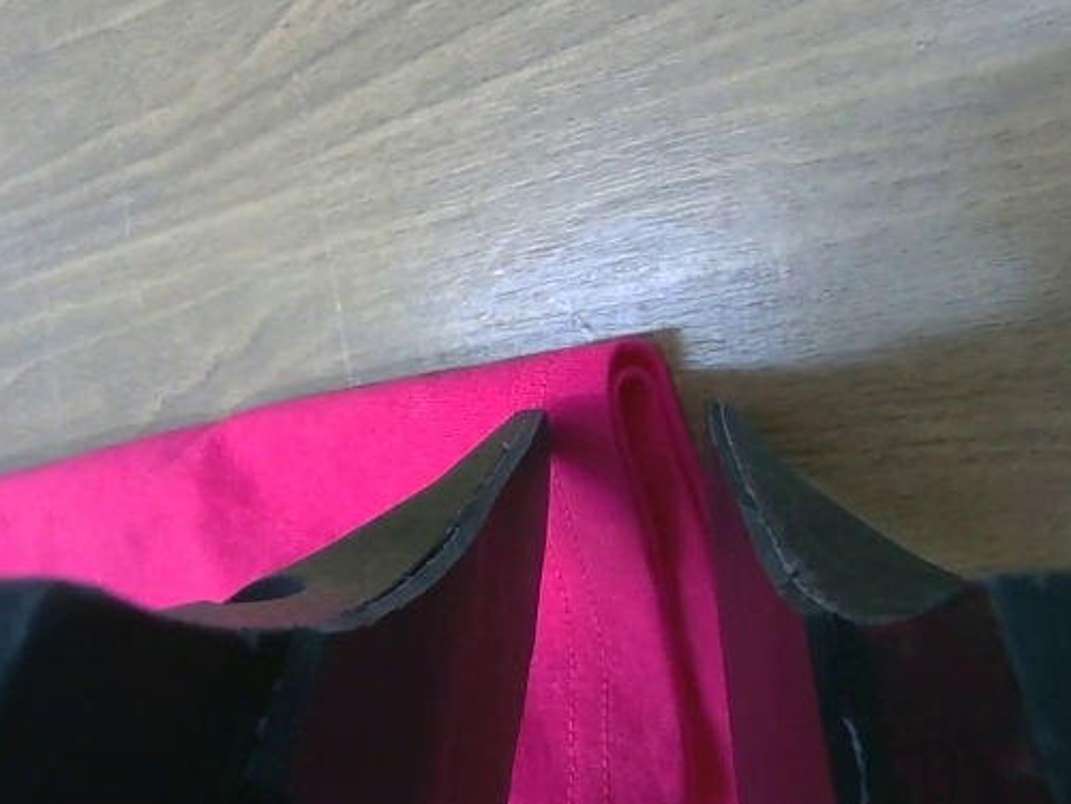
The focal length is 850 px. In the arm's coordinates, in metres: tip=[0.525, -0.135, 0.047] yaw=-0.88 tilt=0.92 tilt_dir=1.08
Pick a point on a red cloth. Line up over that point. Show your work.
Red cloth: at (166, 519)
Where the gripper would land: (632, 417)
Offset right in the picture ~ -0.132 m
Offset up in the picture ~ -0.034 m
Picture right, in the arm's axes = (cos(yaw), sin(yaw)) = (cos(-0.88), sin(-0.88)) = (0.637, -0.771)
Picture up, in the arm's axes = (-sin(yaw), cos(yaw)) = (0.771, 0.637)
Move = offset right * picture right + offset up * picture up = -0.132 * (0.637, -0.771) + (-0.034) * (0.771, 0.637) = (-0.110, 0.080) m
New position = tip + move = (0.525, -0.135) + (-0.110, 0.080) = (0.415, -0.055) m
Length of the move = sqrt((-0.110)**2 + 0.080**2) = 0.136 m
Lined up before the move (within 0.02 m)? 0.136 >= 0.02, so no
